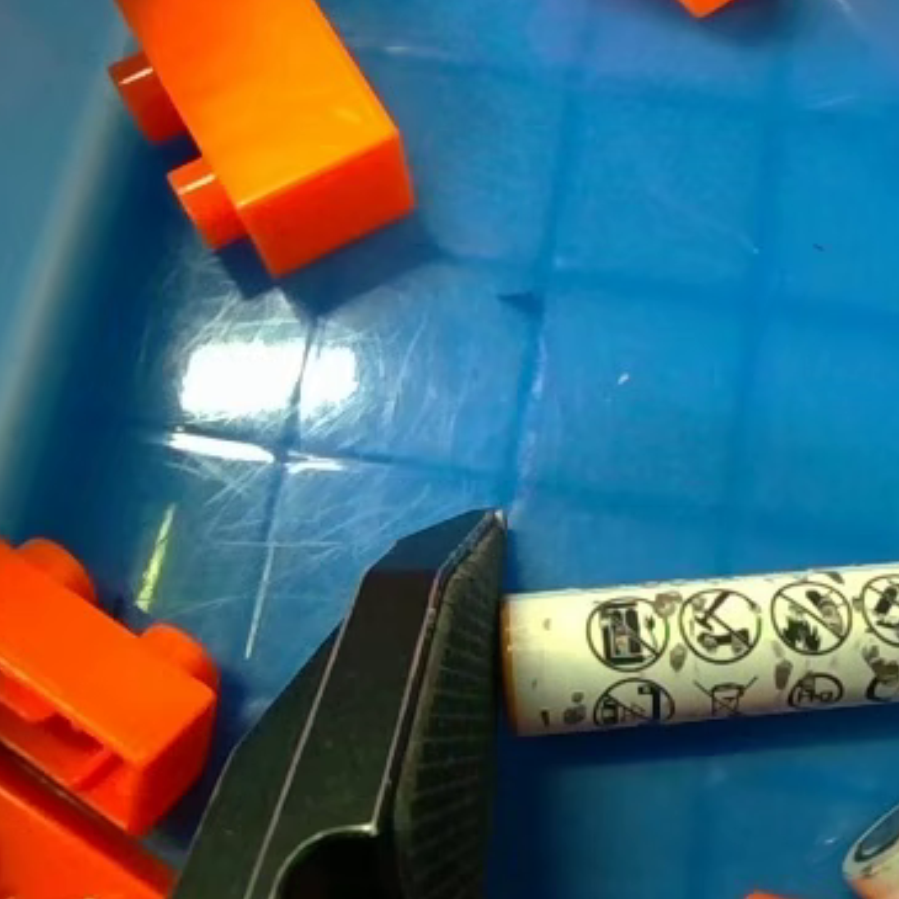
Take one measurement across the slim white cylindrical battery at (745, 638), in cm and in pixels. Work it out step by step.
True size ≈ 1.3 cm
Edges: (740, 578), (752, 712)
Size in the image = √((752 − 740)² + (712 − 578)²) = 135 px
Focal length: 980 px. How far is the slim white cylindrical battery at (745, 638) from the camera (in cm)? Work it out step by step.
Depth = focal length × true size / size in the image = 980 × 1.3 / 135 = 9.4 cm
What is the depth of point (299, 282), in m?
0.11
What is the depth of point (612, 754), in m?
0.10
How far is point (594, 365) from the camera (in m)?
0.12
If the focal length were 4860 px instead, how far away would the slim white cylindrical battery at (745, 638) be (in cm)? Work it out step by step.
Depth = focal length × true size / size in the image = 4860 × 1.3 / 135 = 46.8 cm
